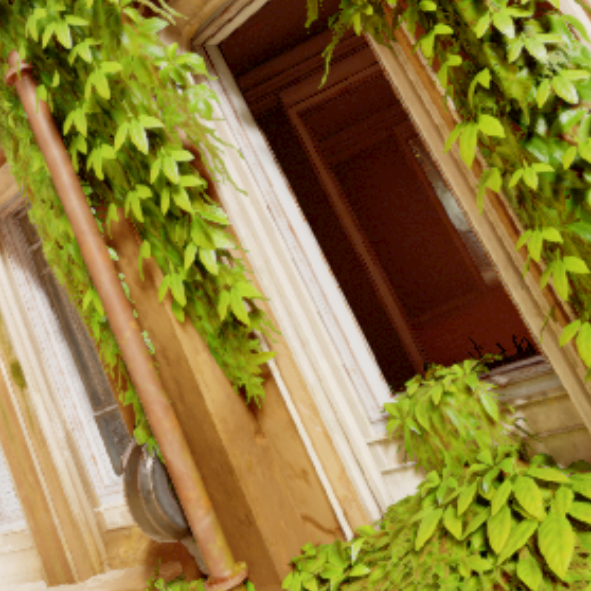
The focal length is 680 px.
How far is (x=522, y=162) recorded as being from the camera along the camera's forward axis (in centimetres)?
306

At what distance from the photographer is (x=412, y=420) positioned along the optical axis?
13.3 feet

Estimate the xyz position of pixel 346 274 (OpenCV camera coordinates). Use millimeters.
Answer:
(501, -274, 7478)

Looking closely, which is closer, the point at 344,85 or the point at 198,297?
the point at 198,297

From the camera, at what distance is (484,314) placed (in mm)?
10679

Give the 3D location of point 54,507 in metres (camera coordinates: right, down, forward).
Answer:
(-2.11, 1.77, 6.12)

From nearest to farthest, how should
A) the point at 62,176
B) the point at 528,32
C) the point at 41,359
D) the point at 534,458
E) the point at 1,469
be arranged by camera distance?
1. the point at 528,32
2. the point at 534,458
3. the point at 62,176
4. the point at 41,359
5. the point at 1,469

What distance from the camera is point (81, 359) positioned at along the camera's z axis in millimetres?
6165

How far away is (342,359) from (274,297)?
54cm

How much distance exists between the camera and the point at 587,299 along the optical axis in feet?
10.1

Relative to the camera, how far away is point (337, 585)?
152 inches

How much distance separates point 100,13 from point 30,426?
3.88 metres

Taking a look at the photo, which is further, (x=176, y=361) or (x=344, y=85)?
(x=344, y=85)

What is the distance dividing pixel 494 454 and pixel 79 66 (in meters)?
3.17

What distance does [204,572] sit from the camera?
4561 mm

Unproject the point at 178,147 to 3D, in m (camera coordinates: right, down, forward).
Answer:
(-0.69, -0.88, 3.88)

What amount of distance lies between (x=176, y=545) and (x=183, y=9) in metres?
3.46

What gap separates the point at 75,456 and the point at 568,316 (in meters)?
4.49

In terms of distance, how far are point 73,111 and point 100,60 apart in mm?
395

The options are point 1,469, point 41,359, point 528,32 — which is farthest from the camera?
point 1,469

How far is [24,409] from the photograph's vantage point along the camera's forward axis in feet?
20.0

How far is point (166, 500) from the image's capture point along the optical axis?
426cm

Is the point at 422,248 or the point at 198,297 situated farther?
the point at 422,248
